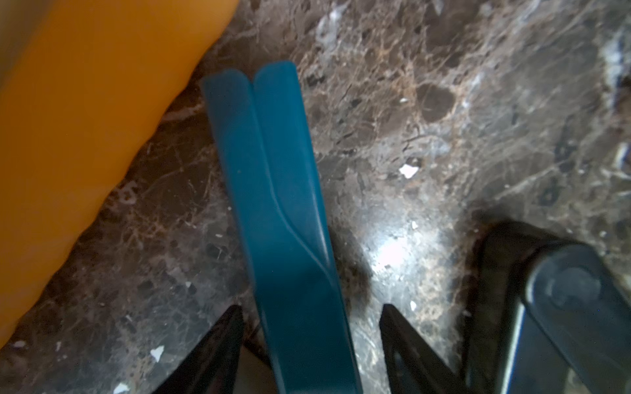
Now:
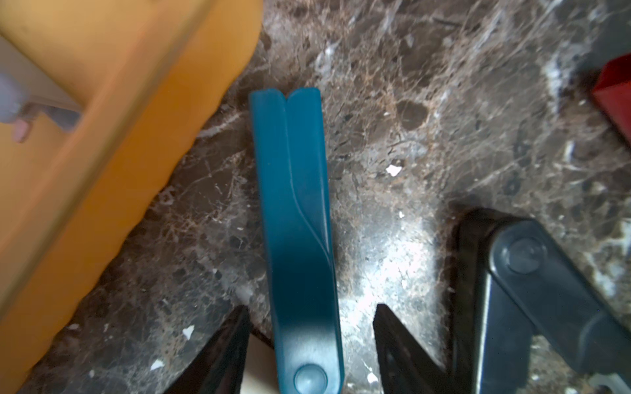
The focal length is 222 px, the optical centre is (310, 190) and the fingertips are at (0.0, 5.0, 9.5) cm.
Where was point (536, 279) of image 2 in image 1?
[583, 317]
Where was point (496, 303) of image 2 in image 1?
[528, 339]
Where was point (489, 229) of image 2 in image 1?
[528, 252]
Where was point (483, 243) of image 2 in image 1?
[519, 269]
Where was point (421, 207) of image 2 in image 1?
[439, 217]
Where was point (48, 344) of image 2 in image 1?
out of view
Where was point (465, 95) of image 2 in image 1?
[502, 81]
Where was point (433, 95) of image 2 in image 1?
[463, 79]
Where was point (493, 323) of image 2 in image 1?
[521, 360]
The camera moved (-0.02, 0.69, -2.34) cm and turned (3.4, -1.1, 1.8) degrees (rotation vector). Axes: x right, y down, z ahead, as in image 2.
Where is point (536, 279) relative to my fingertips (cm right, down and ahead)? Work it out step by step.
Same point in image 1: (583, 317)
Lens distortion: small
With the camera's turn undone = (583, 317) rotated by (-3.4, 1.1, -1.8) degrees = (609, 329)
Disparity in x = 609 − 536 = 73 px
Pixels from centre = 609 − 310 = 299 px
Depth = (focal length × move right − pixels from centre × move ahead) / disparity = (222 × (-0.02) − 299 × (-2.34)) / 73 = (-4.44 − (-699.66)) / 73 = 695.22 / 73 = 9.5 cm
Right of the camera ≈ 9.8 cm
Down from the camera ≈ 3.6 cm
Offset = (right, down, depth) − fingertips = (9.8, 3.6, 9.5) − (0.0, 5.0, 9.5) = (9.8, -1.4, 0.0) cm
If I closed now, would that point be between the fingertips? no
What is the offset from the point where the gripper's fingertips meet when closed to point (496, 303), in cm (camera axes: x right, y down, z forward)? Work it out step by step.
Same point in image 1: (528, 339)
Lens distortion: small
With the camera's turn undone = (528, 339) rotated by (-3.4, 1.1, -1.8) degrees = (551, 355)
Disparity in x = 551 − 496 = 55 px
Pixels from centre = 551 − 310 = 241 px
Depth = (focal length × move right − pixels from centre × move ahead) / disparity = (222 × (-0.02) − 241 × (-2.34)) / 55 = (-4.44 − (-563.94)) / 55 = 559.5 / 55 = 10.2 cm
Right of the camera ≈ 8.6 cm
Down from the camera ≈ 4.9 cm
Offset = (right, down, depth) − fingertips = (8.6, 4.9, 10.2) − (0.0, 5.0, 9.5) = (8.6, -0.1, 0.7) cm
If I closed now, would that point be between the fingertips? no
